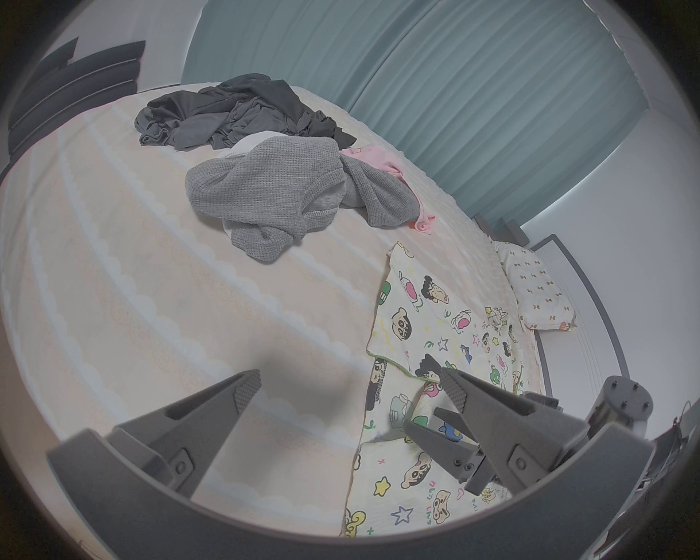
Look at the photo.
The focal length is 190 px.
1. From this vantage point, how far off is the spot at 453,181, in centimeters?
I'd say 122cm.
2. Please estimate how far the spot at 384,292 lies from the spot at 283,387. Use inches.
Roughly 7in in a straight line.
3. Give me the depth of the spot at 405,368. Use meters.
Roughly 0.21m.
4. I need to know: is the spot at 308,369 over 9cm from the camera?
Yes.
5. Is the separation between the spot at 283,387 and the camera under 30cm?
Yes.
